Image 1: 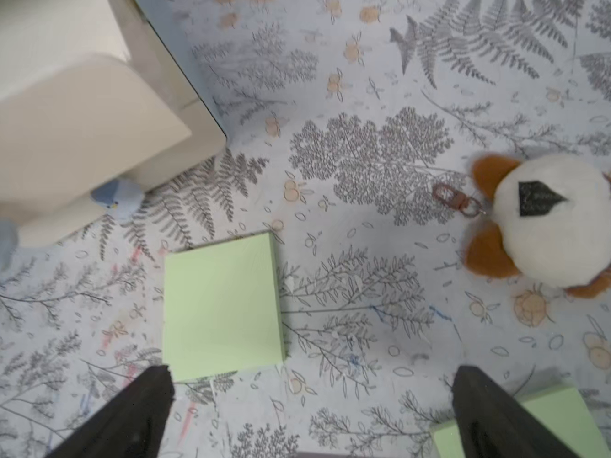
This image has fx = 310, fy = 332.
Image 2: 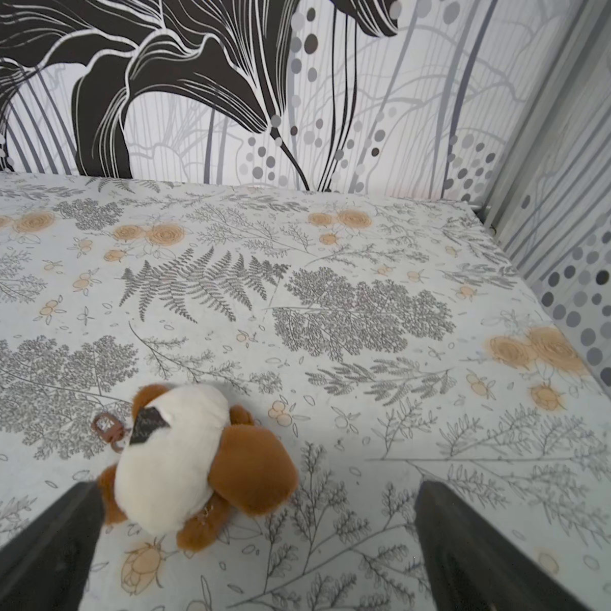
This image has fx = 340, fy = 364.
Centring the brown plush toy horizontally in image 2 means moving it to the right.
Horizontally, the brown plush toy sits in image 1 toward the right.
